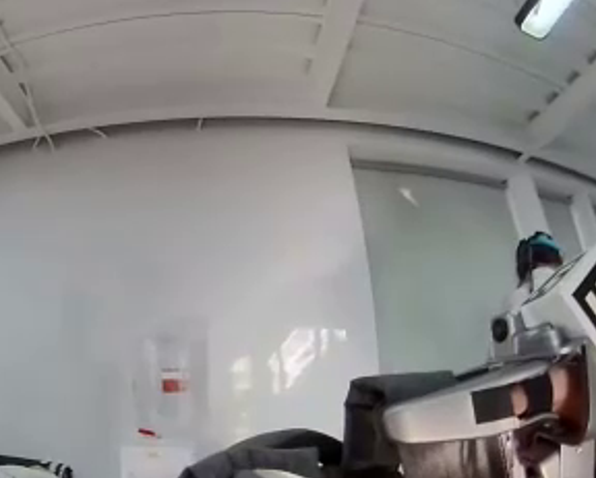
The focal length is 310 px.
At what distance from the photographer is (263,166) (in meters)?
1.974

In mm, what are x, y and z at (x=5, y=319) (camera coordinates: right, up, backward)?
(-1614, -371, -1200)

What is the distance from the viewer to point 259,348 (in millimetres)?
1492

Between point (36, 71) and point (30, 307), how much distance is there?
1427 mm

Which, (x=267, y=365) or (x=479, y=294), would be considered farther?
(x=479, y=294)

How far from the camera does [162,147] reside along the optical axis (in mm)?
1895

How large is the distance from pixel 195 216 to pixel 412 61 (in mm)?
1630

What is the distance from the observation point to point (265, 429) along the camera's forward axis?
132.5cm

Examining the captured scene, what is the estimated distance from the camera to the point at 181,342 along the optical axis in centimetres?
120.8

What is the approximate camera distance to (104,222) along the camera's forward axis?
1.593 m

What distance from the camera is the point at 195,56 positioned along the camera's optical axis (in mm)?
1696

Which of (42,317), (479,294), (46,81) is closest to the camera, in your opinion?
(42,317)

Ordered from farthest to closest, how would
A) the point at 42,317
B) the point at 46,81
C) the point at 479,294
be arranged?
the point at 479,294, the point at 46,81, the point at 42,317

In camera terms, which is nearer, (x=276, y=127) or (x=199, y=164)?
(x=199, y=164)

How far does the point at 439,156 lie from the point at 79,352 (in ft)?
8.714

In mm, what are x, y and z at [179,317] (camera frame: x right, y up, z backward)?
(-593, -388, -1459)

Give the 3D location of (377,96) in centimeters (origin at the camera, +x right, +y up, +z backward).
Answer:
(54.5, 94.5, -213.6)

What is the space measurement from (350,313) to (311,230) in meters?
0.513

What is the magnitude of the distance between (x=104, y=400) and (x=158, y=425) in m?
0.432

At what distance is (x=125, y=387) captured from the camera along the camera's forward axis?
1233 mm

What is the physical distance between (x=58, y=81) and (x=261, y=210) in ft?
4.875

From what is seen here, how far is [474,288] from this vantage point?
82.08 inches
